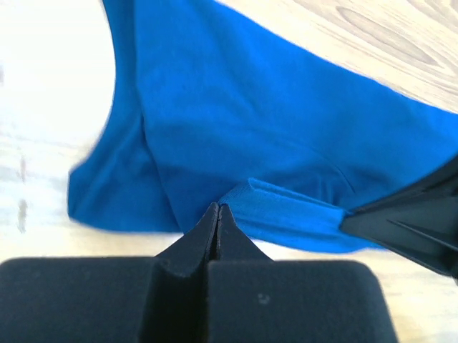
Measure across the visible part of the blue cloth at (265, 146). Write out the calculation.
Physical size ≈ 17.2 cm
Opposite edges: (256, 238), (277, 36)
Apparent size = sqrt((277 - 256)^2 + (238 - 36)^2) = 203 px
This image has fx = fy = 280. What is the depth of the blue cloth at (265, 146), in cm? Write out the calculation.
Distance = focal length * physical size / apparent size = 280 * 17.2 / 203 = 23.7 cm
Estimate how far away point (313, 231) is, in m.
0.239
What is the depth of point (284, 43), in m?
0.240
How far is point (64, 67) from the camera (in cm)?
18.7
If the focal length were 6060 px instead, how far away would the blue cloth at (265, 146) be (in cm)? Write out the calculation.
Distance = focal length * physical size / apparent size = 6060 * 17.2 / 203 = 513.5 cm
